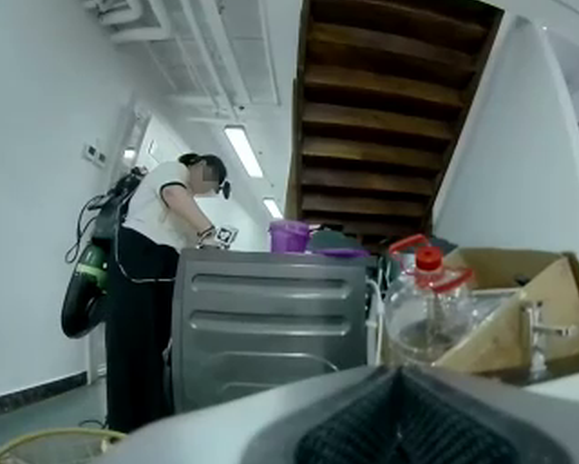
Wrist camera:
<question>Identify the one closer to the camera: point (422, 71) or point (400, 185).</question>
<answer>point (422, 71)</answer>
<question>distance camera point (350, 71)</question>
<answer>approximately 1.7 m</answer>
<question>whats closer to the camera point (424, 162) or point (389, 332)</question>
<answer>point (389, 332)</answer>
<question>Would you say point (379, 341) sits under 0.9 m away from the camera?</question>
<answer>yes</answer>
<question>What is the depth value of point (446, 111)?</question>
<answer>approximately 1.7 m</answer>
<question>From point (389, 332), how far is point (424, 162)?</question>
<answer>approximately 1.8 m</answer>
